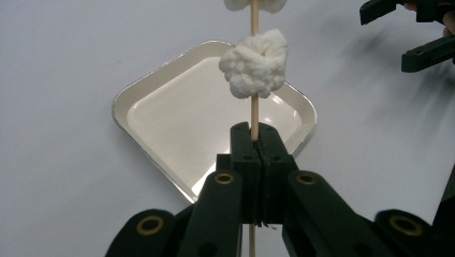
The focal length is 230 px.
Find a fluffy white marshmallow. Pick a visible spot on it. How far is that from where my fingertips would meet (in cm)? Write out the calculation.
Where the fingertips would meet: pixel (248, 141), depth ~ 11.2 cm
Fluffy white marshmallow: pixel (253, 61), depth ~ 8.6 cm
Forward = object depth - fingertip depth = 8.6 - 11.2 = -2.6 cm
Right of the fingertips ~ -0.1 cm
Down from the fingertips ~ -3.1 cm
Total distance = sqrt(forward**2 + right**2 + down**2) = sqrt((-2.6)**2 + (-0.1)**2 + (-3.1)**2) = 4.0 cm
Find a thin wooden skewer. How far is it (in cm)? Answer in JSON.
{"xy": [257, 125], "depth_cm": 9.8}
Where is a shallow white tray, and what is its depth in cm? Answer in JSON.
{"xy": [177, 109], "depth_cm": 22.5}
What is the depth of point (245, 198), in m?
0.080
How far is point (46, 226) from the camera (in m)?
0.162
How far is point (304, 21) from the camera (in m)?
0.334
